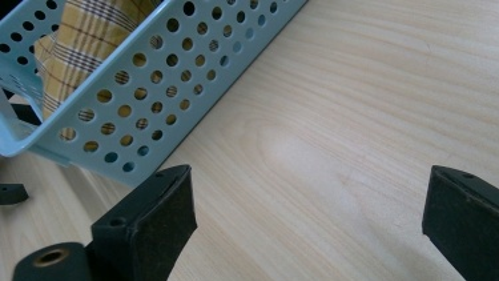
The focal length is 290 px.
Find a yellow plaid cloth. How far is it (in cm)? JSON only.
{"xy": [99, 21], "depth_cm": 16.2}
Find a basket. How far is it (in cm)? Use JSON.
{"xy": [226, 29], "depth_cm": 21.1}
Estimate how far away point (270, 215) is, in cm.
17.6
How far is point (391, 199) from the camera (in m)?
0.156
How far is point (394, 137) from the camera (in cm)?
17.0
